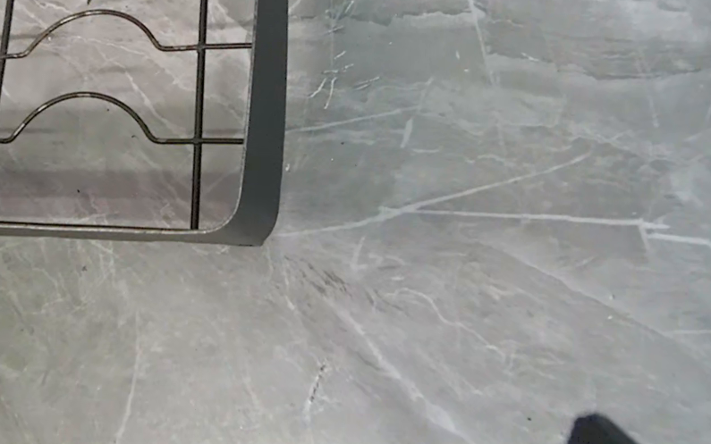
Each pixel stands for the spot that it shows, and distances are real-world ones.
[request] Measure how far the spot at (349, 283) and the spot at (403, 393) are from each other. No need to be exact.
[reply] 40mm
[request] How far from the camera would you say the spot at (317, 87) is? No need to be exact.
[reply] Roughly 246mm from the viewpoint.
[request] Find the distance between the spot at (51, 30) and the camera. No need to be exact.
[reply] Approximately 231mm.
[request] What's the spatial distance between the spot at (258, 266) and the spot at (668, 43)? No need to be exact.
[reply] The distance is about 176mm.
